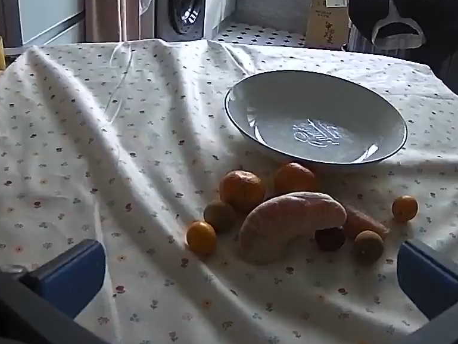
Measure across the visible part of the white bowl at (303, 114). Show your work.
Physical size: about 20.9 cm
Edges: (226, 96), (405, 140)
Size in the image = sqrt((405 - 226)^2 + (140 - 96)^2) = 184 px
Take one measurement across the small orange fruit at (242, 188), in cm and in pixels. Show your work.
Physical size: about 3.5 cm
Edges: (228, 203), (257, 175)
Size in the image = sqrt((257 - 228)^2 + (203 - 175)^2) = 40 px
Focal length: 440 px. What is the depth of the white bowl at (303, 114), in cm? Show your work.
Depth = focal length * physical size / size in the image = 440 * 20.9 / 184 = 50.0 cm
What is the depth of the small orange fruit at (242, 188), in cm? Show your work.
Depth = focal length * physical size / size in the image = 440 * 3.5 / 40 = 38.5 cm
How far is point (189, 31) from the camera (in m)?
2.27
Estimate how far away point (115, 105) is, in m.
0.54
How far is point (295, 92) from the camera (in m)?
0.57
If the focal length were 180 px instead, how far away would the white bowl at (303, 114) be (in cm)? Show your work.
Depth = focal length * physical size / size in the image = 180 * 20.9 / 184 = 20.4 cm
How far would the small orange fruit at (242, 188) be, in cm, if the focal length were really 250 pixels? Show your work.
Depth = focal length * physical size / size in the image = 250 * 3.5 / 40 = 21.9 cm
